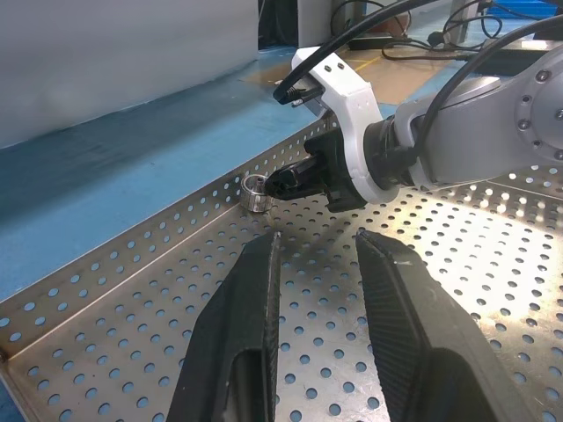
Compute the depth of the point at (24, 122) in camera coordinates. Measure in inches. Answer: 18.0
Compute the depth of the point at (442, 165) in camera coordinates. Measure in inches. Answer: 8.1
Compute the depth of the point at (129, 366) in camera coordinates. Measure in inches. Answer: 7.9
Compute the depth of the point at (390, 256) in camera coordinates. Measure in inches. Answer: 3.0
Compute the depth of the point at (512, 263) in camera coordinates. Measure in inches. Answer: 9.8
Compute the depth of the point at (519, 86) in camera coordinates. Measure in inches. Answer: 6.6
